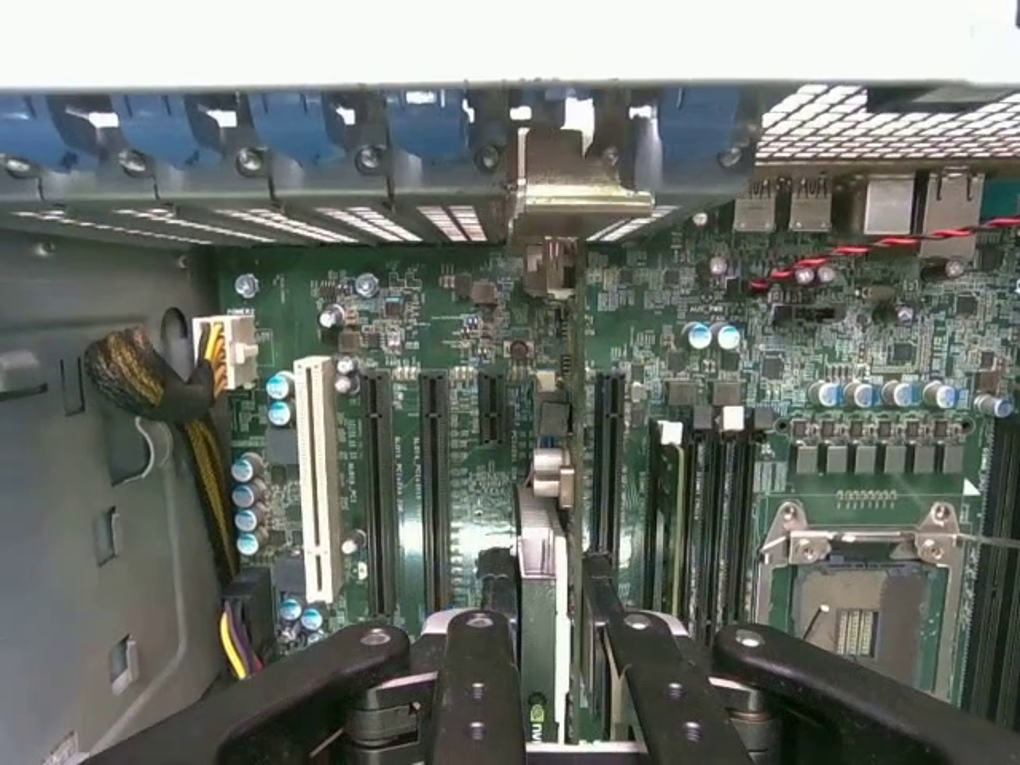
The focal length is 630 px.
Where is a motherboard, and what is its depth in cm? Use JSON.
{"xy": [759, 421], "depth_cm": 20.4}
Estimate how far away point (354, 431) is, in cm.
22.3
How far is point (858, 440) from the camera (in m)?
0.223
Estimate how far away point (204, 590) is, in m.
0.221
